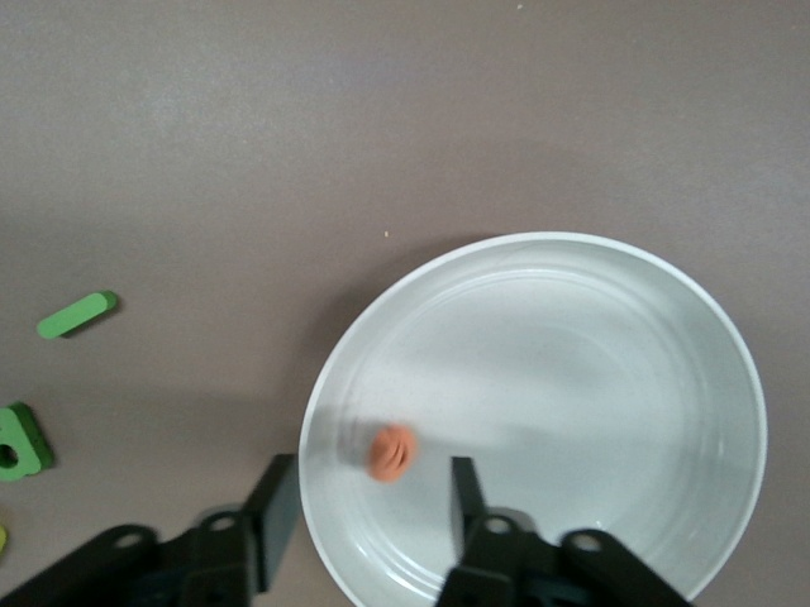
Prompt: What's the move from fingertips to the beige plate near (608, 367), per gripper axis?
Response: Approximately 10.2 centimetres right, 2.5 centimetres up and 6.0 centimetres forward.

